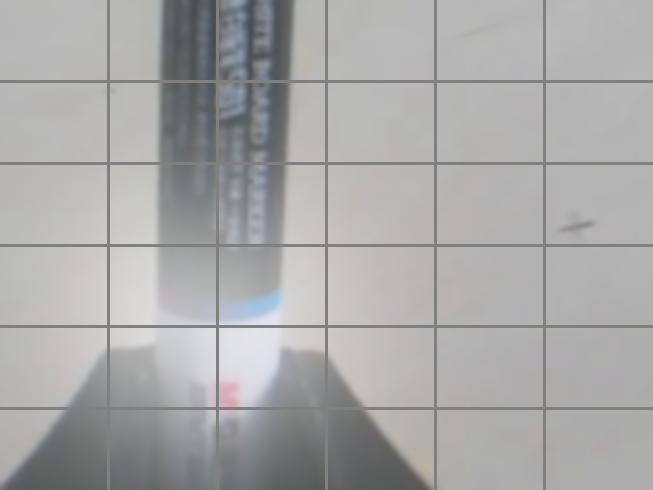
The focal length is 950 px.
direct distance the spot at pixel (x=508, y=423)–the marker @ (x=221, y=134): 21.3 cm
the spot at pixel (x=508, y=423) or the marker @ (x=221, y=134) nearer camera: the marker @ (x=221, y=134)
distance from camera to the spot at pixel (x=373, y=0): 29.1 cm
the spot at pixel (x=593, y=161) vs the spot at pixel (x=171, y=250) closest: the spot at pixel (x=171, y=250)
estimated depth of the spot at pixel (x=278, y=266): 10.3 cm
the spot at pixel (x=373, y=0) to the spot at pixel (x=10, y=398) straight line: 17.5 cm
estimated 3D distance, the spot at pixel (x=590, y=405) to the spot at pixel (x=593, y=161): 6.9 cm
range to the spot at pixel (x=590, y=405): 28.5 cm
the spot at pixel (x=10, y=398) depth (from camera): 31.4 cm
